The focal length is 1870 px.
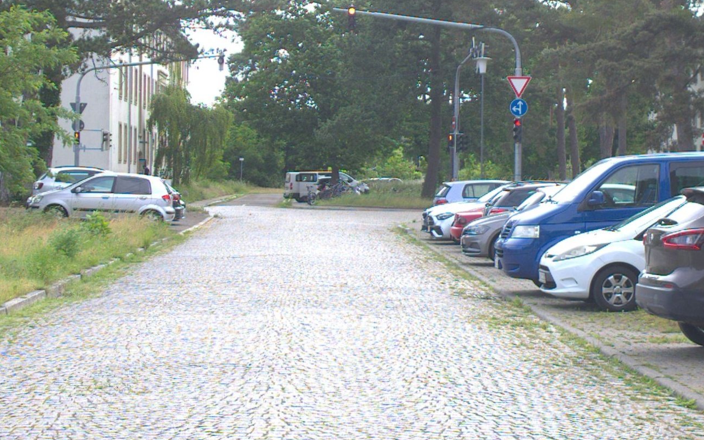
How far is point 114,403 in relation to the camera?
488 inches

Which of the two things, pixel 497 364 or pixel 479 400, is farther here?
pixel 497 364

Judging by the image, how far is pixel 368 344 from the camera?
55.4ft

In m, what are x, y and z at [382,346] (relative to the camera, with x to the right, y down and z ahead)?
(0.27, 1.12, 16.69)

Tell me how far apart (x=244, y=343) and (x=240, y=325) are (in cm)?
209

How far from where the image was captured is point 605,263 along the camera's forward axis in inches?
897

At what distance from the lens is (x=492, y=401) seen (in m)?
12.8

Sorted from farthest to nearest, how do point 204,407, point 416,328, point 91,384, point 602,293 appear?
point 602,293 → point 416,328 → point 91,384 → point 204,407

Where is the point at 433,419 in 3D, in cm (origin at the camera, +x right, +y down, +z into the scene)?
(52, 126, 1189)

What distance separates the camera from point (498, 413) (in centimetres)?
1226

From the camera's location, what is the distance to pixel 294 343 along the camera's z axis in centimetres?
1680

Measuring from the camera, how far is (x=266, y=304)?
2185cm

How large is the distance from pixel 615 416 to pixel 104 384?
3.78 metres

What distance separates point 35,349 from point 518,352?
4.28 m

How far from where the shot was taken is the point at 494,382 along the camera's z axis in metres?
14.1

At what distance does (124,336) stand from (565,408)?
6.14 m

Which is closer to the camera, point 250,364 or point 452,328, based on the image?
point 250,364

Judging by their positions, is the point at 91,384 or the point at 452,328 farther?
the point at 452,328

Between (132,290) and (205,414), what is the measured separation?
13.6 meters

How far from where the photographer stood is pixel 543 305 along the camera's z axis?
2362 centimetres

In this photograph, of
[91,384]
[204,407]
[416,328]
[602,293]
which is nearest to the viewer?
[204,407]

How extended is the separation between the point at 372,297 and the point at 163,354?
8.36m

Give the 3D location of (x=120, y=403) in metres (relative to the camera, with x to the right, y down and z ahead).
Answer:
(-1.55, 1.21, 12.50)
